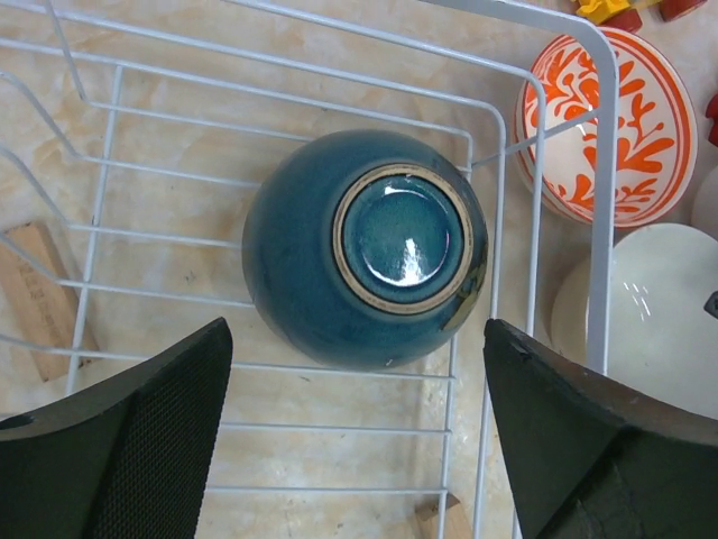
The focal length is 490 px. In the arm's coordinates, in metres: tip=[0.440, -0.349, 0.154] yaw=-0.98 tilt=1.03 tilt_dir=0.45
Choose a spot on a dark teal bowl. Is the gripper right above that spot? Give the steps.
Dark teal bowl: at (368, 238)
Where the gripper would land: (327, 334)
Offset right in the image ≈ 0.012 m
Offset up in the image ≈ 0.038 m
Image right, in the arm's axes = (cos(yaw), sin(yaw)) = (cos(-0.98), sin(-0.98)) = (0.557, -0.830)
Image up, in the arm's axes = (-sin(yaw), cos(yaw)) = (0.830, 0.557)
Move = offset right × image right + offset up × image up = 0.012 × (0.557, -0.830) + 0.038 × (0.830, 0.557) = (0.038, 0.011) m
Target = tip + move = (0.440, -0.349) + (0.038, 0.011) = (0.478, -0.338) m
Distance to move = √(0.038² + 0.011²) = 0.040 m
Lined up (within 0.02 m)? 0.040 ≥ 0.02, so no
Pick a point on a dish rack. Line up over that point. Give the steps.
Dish rack: at (44, 49)
Where the gripper would land: (327, 334)
Offset right in the image ≈ -0.143 m
Offset up in the image ≈ 0.149 m
Image right, in the arm's axes = (cos(yaw), sin(yaw)) = (cos(-0.98), sin(-0.98)) = (0.557, -0.830)
Image up, in the arm's axes = (-sin(yaw), cos(yaw)) = (0.830, 0.557)
Move = offset right × image right + offset up × image up = -0.143 × (0.557, -0.830) + 0.149 × (0.830, 0.557) = (0.044, 0.202) m
Target = tip + move = (0.440, -0.349) + (0.044, 0.202) = (0.484, -0.147) m
Distance to move = √(0.044² + 0.202²) = 0.207 m
Lined up to begin with (within 0.02 m)? 0.207 ≥ 0.02, so no
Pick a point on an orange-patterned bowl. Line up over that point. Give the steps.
Orange-patterned bowl: at (659, 120)
Where the gripper would land: (327, 334)
Offset right in the image ≈ 0.206 m
Offset up in the image ≈ 0.131 m
Image right, in the arm's axes = (cos(yaw), sin(yaw)) = (cos(-0.98), sin(-0.98)) = (0.557, -0.830)
Image up, in the arm's axes = (-sin(yaw), cos(yaw)) = (0.830, 0.557)
Move = offset right × image right + offset up × image up = 0.206 × (0.557, -0.830) + 0.131 × (0.830, 0.557) = (0.223, -0.098) m
Target = tip + move = (0.440, -0.349) + (0.223, -0.098) = (0.663, -0.447) m
Distance to move = √(0.223² + (-0.098)²) = 0.244 m
Lined up to begin with (within 0.02 m)? 0.244 ≥ 0.02, so no
